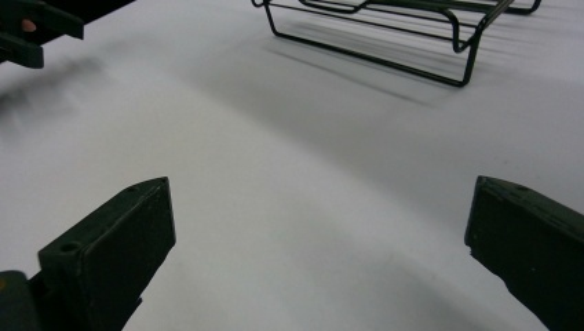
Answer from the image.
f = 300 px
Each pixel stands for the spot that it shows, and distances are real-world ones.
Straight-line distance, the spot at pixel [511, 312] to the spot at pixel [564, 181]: 7.3 cm.
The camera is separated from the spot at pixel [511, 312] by 11.2 cm.
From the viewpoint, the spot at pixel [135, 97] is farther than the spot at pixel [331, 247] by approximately 15.1 cm.
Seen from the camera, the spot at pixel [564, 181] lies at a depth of 14.1 cm.
